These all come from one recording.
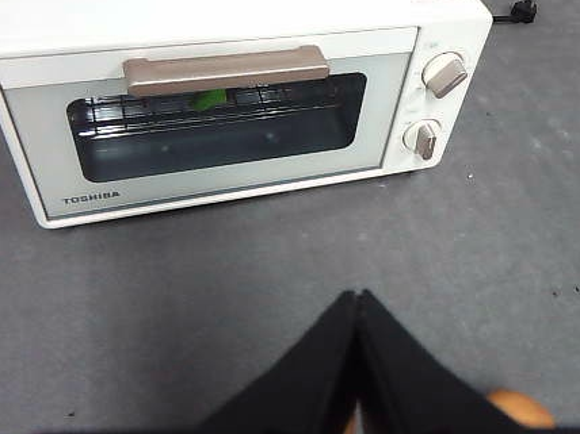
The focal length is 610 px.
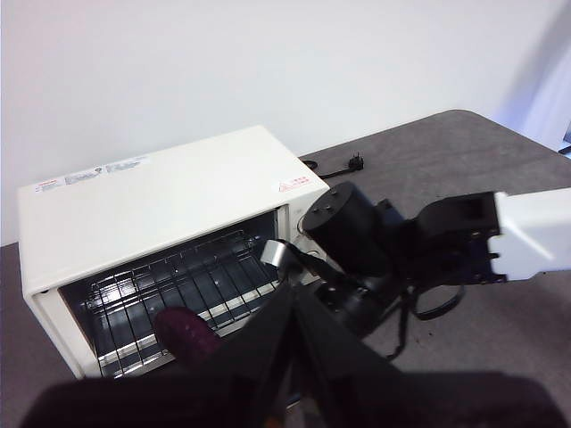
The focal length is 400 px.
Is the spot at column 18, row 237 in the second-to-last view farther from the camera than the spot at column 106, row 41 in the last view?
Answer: no
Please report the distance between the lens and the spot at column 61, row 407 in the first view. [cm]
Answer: 47 centimetres
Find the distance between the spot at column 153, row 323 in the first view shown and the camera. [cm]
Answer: 51 centimetres
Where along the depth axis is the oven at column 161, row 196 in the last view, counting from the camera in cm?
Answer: 51 centimetres
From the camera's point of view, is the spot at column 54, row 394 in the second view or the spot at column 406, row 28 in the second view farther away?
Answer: the spot at column 406, row 28 in the second view
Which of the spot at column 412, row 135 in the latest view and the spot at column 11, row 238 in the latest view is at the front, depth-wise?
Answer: the spot at column 11, row 238 in the latest view
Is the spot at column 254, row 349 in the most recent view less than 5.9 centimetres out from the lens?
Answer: no
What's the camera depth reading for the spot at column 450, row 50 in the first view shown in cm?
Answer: 48 centimetres
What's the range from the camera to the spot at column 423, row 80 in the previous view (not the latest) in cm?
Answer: 50 centimetres
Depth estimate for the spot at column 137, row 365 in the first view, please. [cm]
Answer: 49 centimetres
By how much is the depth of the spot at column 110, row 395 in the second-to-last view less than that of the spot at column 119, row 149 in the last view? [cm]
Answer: 28 centimetres
